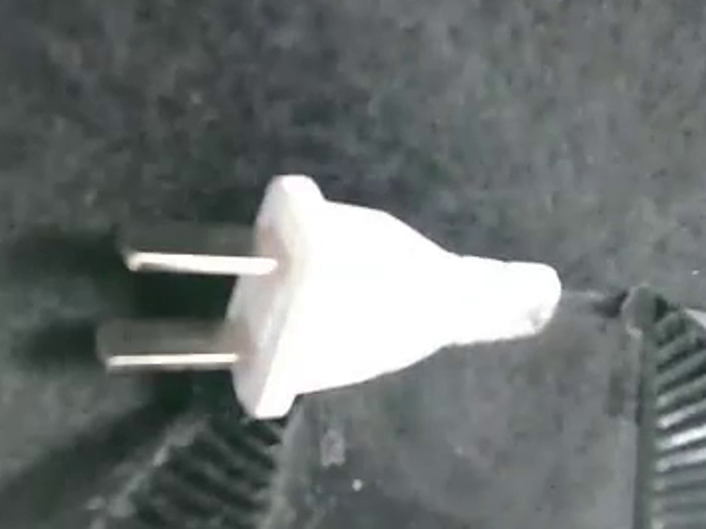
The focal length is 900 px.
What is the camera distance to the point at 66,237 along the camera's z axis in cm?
9.7

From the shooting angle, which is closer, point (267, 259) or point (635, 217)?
point (267, 259)

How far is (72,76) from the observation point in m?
0.091

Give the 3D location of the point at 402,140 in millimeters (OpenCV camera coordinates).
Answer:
(6, -15, 109)

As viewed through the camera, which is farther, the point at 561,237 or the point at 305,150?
the point at 561,237

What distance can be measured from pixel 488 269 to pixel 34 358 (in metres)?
0.055

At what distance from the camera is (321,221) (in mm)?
94

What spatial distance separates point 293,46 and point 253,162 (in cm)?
1.4

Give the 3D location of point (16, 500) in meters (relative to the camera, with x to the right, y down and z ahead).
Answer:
(-0.037, 0.026, 0.108)

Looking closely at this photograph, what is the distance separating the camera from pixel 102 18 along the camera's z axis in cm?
9.0

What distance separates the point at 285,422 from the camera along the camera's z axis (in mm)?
106

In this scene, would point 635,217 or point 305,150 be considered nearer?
point 305,150

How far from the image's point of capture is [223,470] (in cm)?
9.9

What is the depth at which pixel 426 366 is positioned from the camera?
0.121 m

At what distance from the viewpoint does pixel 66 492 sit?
0.110 metres

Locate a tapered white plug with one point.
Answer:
[358, 297]

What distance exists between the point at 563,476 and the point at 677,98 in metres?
0.061

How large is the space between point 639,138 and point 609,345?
32 mm
